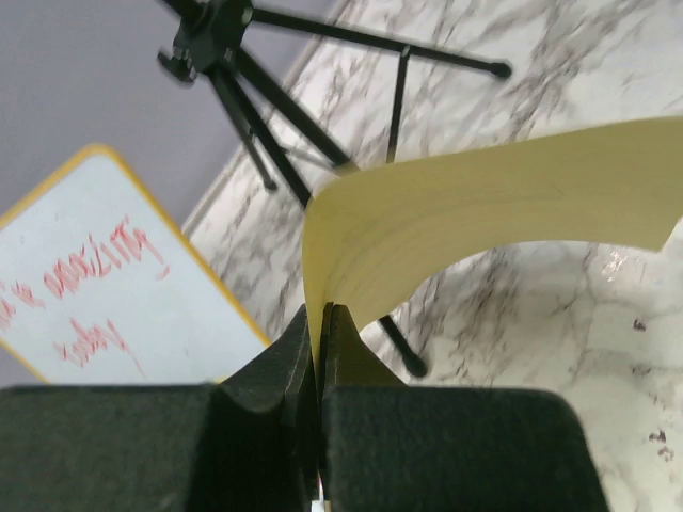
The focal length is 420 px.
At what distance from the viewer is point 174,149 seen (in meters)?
0.625

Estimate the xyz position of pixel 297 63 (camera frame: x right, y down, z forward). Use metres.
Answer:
(-0.078, -0.324, 0.681)

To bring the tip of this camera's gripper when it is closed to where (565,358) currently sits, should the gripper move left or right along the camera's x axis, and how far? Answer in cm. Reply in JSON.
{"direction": "right", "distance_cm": 18.6}

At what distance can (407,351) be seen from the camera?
14.81 inches

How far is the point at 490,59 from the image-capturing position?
0.480 metres

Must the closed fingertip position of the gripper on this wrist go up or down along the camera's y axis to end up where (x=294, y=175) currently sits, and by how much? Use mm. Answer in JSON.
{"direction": "up", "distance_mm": 81}

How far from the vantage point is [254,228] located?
0.596 metres

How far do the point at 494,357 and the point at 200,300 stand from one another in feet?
0.963

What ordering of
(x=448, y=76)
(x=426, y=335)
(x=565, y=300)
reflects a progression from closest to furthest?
(x=565, y=300) < (x=426, y=335) < (x=448, y=76)

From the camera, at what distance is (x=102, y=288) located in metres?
0.454

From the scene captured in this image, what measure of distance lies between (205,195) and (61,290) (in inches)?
10.96

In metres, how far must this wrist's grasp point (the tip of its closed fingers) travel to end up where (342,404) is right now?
0.117

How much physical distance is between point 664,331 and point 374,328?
24.6cm

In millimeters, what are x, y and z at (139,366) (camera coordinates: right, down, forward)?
(-252, 129, 509)

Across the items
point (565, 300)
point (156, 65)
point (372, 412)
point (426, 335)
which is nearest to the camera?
point (372, 412)

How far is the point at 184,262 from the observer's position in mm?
413

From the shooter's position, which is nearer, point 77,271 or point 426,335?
point 426,335

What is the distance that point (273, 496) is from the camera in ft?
0.204

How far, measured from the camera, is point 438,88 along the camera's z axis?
0.507 metres

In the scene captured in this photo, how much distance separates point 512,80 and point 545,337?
28.3 centimetres

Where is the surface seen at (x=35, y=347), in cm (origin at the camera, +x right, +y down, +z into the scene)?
(-39.5, 11.0, 52.9)

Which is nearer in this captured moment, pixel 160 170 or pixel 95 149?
pixel 95 149

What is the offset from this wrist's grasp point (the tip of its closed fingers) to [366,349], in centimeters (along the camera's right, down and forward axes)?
(1.2, 0.2, -5.0)

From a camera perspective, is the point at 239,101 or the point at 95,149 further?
the point at 95,149

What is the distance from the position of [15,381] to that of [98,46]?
1.650 feet

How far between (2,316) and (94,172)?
276 mm

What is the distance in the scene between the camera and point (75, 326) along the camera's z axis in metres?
0.495
